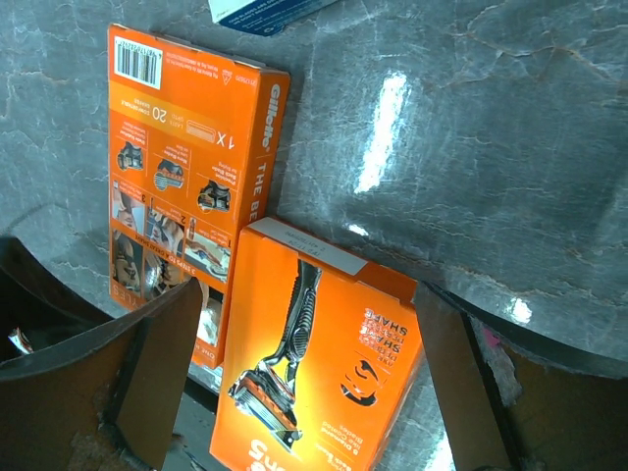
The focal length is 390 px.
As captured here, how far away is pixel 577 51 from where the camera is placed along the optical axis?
0.411 feet

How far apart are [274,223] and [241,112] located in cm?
5.7

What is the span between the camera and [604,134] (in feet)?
0.420

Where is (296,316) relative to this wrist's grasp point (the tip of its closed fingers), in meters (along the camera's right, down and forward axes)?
(-0.006, 0.019, 0.041)

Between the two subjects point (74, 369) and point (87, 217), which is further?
point (87, 217)

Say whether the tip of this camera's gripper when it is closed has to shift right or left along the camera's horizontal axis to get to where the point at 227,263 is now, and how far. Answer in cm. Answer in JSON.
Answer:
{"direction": "left", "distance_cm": 4.2}

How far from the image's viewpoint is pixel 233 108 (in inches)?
6.72

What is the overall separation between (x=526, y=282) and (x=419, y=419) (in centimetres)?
9.5

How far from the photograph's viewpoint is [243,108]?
16.8cm

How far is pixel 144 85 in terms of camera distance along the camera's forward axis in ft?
0.631

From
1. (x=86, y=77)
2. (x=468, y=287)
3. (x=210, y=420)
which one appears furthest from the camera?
(x=210, y=420)

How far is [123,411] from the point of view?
0.290 ft

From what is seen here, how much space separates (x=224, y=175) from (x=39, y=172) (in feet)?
0.738

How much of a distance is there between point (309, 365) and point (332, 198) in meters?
0.085

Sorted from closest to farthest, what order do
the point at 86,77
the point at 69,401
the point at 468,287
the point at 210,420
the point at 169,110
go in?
the point at 69,401, the point at 468,287, the point at 169,110, the point at 86,77, the point at 210,420

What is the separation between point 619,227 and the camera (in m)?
0.133

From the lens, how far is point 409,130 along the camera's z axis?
15.9 centimetres

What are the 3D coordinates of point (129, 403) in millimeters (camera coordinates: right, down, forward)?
(-44, 40, 91)

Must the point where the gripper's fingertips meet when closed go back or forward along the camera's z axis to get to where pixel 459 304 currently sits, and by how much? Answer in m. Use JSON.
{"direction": "back", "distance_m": 0.035}

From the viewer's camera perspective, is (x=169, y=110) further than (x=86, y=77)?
No

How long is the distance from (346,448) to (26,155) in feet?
1.092

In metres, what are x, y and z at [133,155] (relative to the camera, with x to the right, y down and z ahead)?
(-0.099, -0.045, 0.211)

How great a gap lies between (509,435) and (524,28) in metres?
0.128

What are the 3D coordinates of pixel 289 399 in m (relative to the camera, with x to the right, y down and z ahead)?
(-0.012, 0.089, 0.209)

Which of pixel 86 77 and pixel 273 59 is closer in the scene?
pixel 273 59

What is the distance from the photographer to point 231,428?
247mm

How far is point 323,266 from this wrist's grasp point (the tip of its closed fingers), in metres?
0.026
